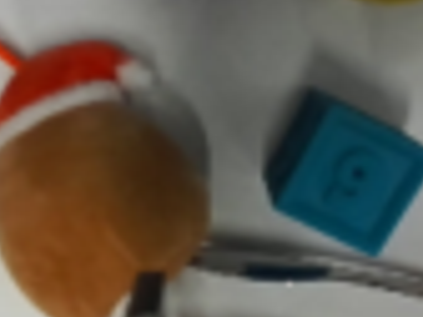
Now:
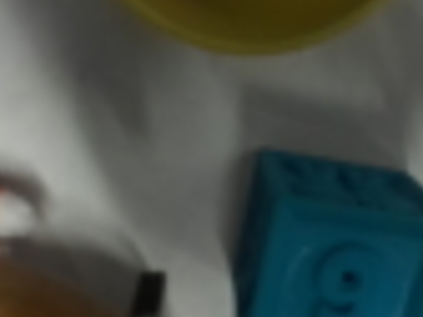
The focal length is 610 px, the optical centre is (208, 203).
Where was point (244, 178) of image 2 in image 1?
[294, 104]
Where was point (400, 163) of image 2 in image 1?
[400, 123]
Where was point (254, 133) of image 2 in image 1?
[310, 75]
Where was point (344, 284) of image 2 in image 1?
[354, 176]
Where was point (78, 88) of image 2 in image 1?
[205, 8]
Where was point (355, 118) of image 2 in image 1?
[379, 85]
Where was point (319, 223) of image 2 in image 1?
[351, 130]
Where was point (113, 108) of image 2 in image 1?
[223, 29]
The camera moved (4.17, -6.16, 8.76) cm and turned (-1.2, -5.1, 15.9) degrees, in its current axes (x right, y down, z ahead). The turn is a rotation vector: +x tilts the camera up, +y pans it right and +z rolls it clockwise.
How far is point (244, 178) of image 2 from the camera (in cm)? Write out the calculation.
Same point in image 1: (294, 104)
Lens distortion: small
With the camera's turn undone = (294, 104) rotated by (1.2, 5.1, -15.9) degrees = (317, 62)
Disparity in y = 62 - 178 = -116 px
Pixels from centre = 62 - 203 = -141 px
Depth = (focal length * move down - pixels from centre * move ahead) / disparity = (610 * (-6.16) - (-141) * 8.76) / (-116) = (-3757.6 - (-1235.16)) / (-116) = -2522.44 / (-116) = 21.7 cm
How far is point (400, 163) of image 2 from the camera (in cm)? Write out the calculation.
Same point in image 1: (400, 123)
Lens distortion: small
With the camera's turn undone = (400, 123) rotated by (1.2, 5.1, -15.9) degrees = (429, 48)
Disparity in y = 48 - 163 = -115 px
Pixels from centre = 48 - 203 = -155 px
Depth = (focal length * move down - pixels from centre * move ahead) / disparity = (610 * (-6.16) - (-155) * 8.76) / (-115) = (-3757.6 - (-1357.8)) / (-115) = -2399.8 / (-115) = 20.9 cm
